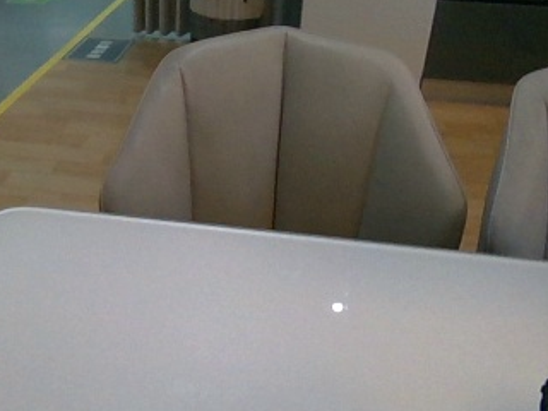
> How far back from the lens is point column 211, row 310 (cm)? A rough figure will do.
Somewhere near 69 cm.
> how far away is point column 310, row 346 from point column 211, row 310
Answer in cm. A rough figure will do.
Looks like 11 cm.
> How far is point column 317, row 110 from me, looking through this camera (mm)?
Point column 317, row 110 sits about 863 mm away.
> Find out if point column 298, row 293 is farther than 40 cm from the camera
Yes.
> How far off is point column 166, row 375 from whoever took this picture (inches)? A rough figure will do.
Point column 166, row 375 sits about 23 in away.
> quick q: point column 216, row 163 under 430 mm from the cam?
No.
